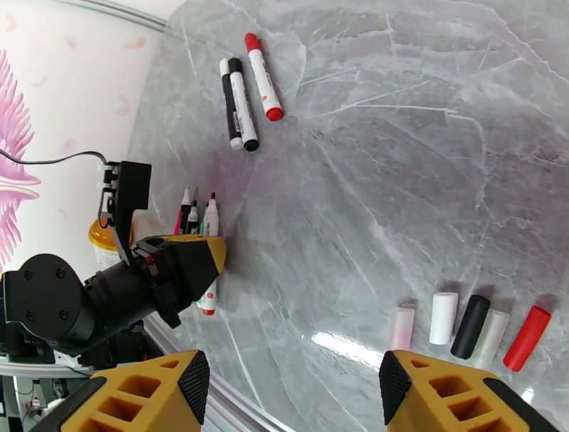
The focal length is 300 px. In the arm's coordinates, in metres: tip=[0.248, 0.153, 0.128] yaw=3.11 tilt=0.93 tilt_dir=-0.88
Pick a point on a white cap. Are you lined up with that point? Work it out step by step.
White cap: at (445, 302)
Going straight down, the gripper lands at: (416, 314)
Error right in the picture ≈ 0.022 m
Error up in the picture ≈ 0.009 m
Picture right, in the arm's axes = (cos(yaw), sin(yaw)) = (cos(3.11), sin(3.11)) = (-1.000, 0.032)
Picture up, in the arm's axes = (-sin(yaw), cos(yaw)) = (-0.032, -1.000)
Move = error right × picture right + error up × picture up = 0.022 × (-1.000, 0.032) + 0.009 × (-0.032, -1.000) = (-0.022, -0.008) m
Target = tip + move = (0.248, 0.153) + (-0.022, -0.008) = (0.226, 0.145) m
Distance to move = √((-0.022)² + (-0.008)²) = 0.023 m
Lined up (within 0.02 m)? 0.023 ≥ 0.02, so no
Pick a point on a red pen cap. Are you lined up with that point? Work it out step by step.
Red pen cap: at (530, 333)
Going straight down, the gripper lands at: (416, 314)
Error right in the picture ≈ 0.079 m
Error up in the picture ≈ -0.013 m
Picture right, in the arm's axes = (cos(yaw), sin(yaw)) = (cos(3.11), sin(3.11)) = (-1.000, 0.032)
Picture up, in the arm's axes = (-sin(yaw), cos(yaw)) = (-0.032, -1.000)
Move = error right × picture right + error up × picture up = 0.079 × (-1.000, 0.032) + (-0.013) × (-0.032, -1.000) = (-0.079, 0.016) m
Target = tip + move = (0.248, 0.153) + (-0.079, 0.016) = (0.169, 0.169) m
Distance to move = √((-0.079)² + 0.016²) = 0.081 m
Lined up (within 0.02 m)? 0.081 ≥ 0.02, so no
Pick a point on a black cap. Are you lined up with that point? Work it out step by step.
Black cap: at (235, 66)
Going straight down, the gripper lands at: (416, 314)
Error right in the picture ≈ -0.186 m
Error up in the picture ≈ 0.273 m
Picture right, in the arm's axes = (cos(yaw), sin(yaw)) = (cos(3.11), sin(3.11)) = (-1.000, 0.032)
Picture up, in the arm's axes = (-sin(yaw), cos(yaw)) = (-0.032, -1.000)
Move = error right × picture right + error up × picture up = -0.186 × (-1.000, 0.032) + 0.273 × (-0.032, -1.000) = (0.177, -0.279) m
Target = tip + move = (0.248, 0.153) + (0.177, -0.279) = (0.425, -0.126) m
Distance to move = √(0.177² + (-0.279)²) = 0.330 m
Lined up (within 0.02 m)? 0.330 ≥ 0.02, so no
